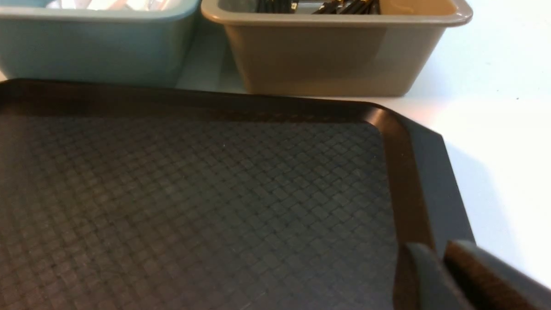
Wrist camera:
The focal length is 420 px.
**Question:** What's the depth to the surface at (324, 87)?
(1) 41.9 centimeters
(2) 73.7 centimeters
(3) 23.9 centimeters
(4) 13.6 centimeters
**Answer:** (1)

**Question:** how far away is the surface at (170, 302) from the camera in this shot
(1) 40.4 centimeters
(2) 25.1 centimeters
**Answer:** (2)

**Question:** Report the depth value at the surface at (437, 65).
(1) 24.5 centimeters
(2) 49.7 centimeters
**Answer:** (2)

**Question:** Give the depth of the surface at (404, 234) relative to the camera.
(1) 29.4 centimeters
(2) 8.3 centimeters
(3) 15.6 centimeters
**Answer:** (1)

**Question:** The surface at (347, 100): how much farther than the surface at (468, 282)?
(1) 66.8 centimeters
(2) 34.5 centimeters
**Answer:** (2)

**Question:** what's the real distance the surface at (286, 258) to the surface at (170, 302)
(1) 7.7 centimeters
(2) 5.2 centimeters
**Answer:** (1)

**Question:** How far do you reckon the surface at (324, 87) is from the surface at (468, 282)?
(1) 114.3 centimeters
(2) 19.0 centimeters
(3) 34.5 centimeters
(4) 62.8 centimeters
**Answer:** (3)

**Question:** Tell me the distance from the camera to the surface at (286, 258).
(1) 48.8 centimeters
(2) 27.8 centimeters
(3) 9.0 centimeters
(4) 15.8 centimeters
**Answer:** (2)

